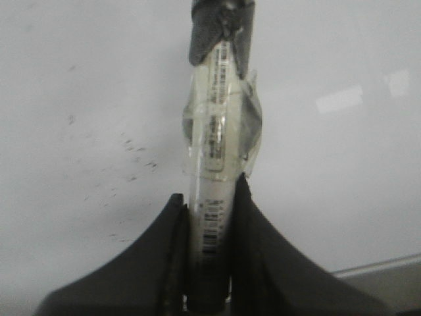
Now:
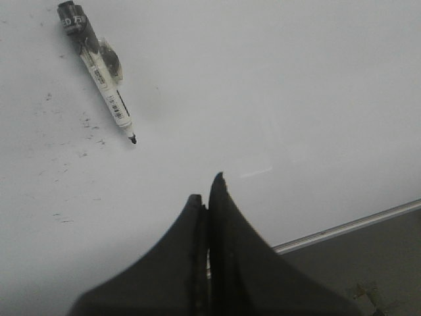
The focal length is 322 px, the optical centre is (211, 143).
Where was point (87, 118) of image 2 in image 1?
[128, 140]
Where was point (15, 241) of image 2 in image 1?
[72, 261]
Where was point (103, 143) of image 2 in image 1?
[154, 166]
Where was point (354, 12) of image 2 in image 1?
out of view
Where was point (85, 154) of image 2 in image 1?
[132, 179]
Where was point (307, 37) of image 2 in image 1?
out of view
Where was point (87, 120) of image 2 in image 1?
[128, 141]
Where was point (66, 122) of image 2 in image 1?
[101, 146]
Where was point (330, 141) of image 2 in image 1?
out of view
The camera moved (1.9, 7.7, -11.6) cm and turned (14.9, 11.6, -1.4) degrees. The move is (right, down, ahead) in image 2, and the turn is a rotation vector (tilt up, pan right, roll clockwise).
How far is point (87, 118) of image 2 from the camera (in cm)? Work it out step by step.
In image 1: (128, 140)
Lens distortion: small
With the camera's turn undone = (128, 140) rotated by (-14.9, -11.6, 1.4) degrees = (48, 226)
Disparity in y = 226 - 118 = 108 px
Pixels from centre = 226 - 143 = 83 px
Depth = (focal length * move down - pixels from centre * move ahead) / disparity = (322 * 7.7 - 83 * (-11.6)) / 108 = (2479.4 - (-962.8)) / 108 = 3442.2 / 108 = 31.9 cm
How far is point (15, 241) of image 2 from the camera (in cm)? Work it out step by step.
In image 1: (72, 261)
Lens distortion: small
With the camera's turn undone = (72, 261) rotated by (-14.9, -11.6, 1.4) degrees = (-51, 389)
Disparity in y = 389 - 241 = 148 px
Pixels from centre = 389 - 143 = 246 px
Depth = (focal length * move down - pixels from centre * move ahead) / disparity = (322 * 7.7 - 246 * (-11.6)) / 148 = (2479.4 - (-2853.6)) / 148 = 5333 / 148 = 36.0 cm
